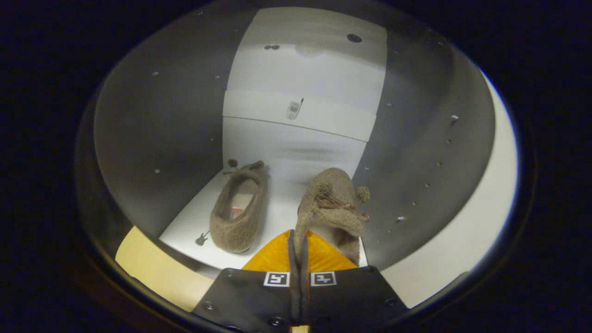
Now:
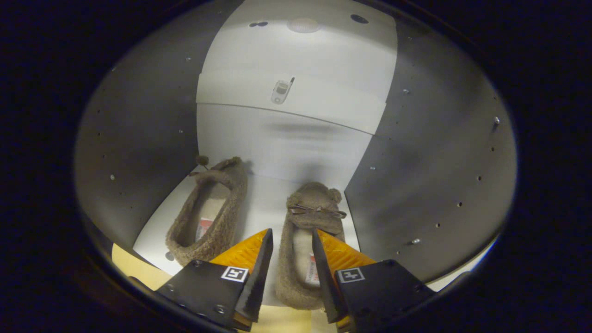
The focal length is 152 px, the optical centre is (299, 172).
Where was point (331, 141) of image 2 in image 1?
[334, 149]
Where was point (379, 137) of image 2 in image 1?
[372, 144]
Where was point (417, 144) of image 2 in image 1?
[397, 147]
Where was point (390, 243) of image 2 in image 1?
[383, 223]
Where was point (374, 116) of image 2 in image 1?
[367, 127]
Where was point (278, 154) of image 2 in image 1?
[292, 160]
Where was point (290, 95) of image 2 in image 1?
[301, 112]
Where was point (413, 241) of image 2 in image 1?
[398, 218]
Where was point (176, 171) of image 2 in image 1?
[205, 172]
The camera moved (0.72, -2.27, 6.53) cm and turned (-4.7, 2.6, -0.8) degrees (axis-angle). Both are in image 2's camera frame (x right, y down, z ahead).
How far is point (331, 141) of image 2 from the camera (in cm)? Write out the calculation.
In image 1: (334, 149)
Lens distortion: small
Corrected for the turn = (334, 149) rotated by (4.7, -2.6, 0.8) degrees = (328, 137)
Shift in y = 137 - 141 = -4 px, too small to triangulate
Depth by eye ~ 26.1 cm
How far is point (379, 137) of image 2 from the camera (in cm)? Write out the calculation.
In image 1: (372, 144)
Lens distortion: too large to triangulate
Depth by eye ~ 22.2 cm
